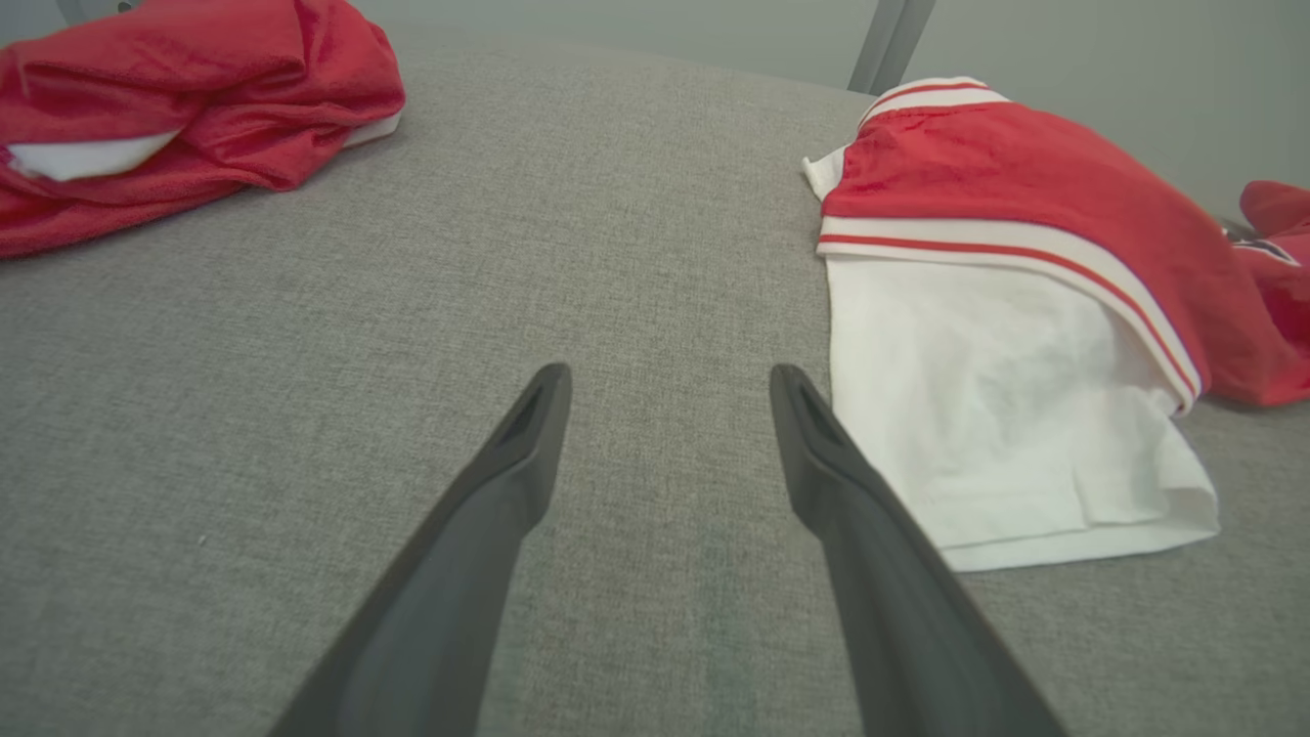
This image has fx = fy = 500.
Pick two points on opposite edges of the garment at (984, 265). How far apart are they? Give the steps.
Physical size ≈ 19.8 cm
Edge pixels: (865, 113), (1197, 538)
Size in pixels = √((1197 - 865)² + (538 - 113)²) = 539 px
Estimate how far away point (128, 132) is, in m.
0.164
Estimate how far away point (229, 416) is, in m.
0.141
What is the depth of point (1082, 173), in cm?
17.2
